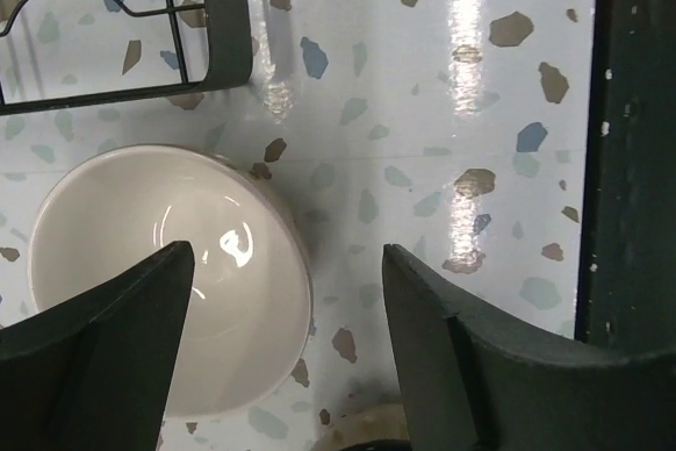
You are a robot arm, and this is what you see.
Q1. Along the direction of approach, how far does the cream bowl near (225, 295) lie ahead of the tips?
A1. 0.027 meters

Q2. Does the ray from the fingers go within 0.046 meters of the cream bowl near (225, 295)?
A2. nope

